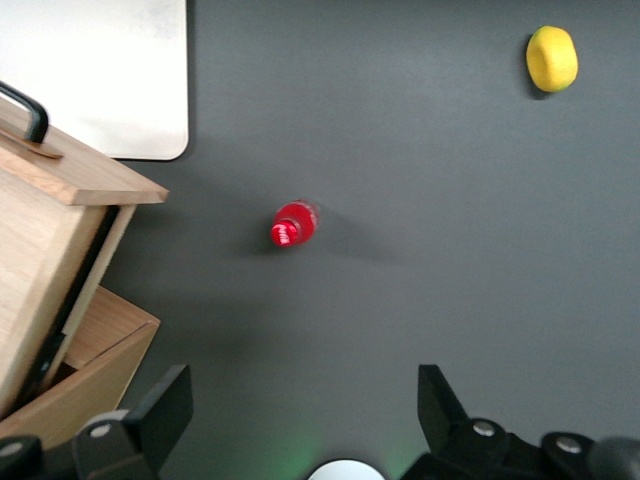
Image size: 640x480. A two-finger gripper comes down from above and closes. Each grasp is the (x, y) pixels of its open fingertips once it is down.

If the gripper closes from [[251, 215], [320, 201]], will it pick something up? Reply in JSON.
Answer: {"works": false, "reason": "slips"}

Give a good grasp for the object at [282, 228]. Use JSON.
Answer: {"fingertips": [[256, 235], [324, 219]]}

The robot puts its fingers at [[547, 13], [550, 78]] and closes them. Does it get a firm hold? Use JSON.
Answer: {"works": false, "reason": "finger_hits_object"}

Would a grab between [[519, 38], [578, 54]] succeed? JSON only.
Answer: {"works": true}

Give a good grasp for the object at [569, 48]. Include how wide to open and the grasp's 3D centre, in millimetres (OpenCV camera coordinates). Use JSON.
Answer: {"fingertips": [[517, 74], [581, 54]], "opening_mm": 88, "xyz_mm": [310, -243, 526]}

